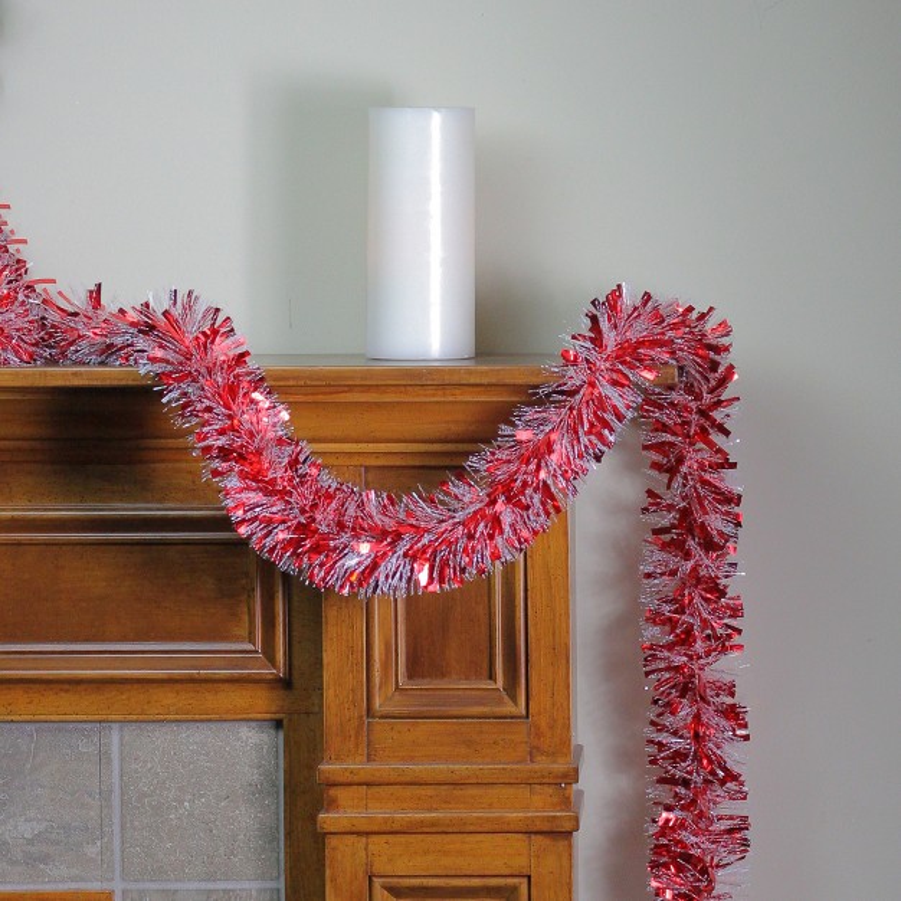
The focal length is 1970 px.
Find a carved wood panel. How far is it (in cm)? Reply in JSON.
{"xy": [448, 639], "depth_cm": 172.8}
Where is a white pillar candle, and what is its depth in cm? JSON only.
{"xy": [420, 235], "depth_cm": 178.9}
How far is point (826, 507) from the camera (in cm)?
200.4
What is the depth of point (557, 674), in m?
1.720
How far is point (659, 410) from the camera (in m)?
1.858
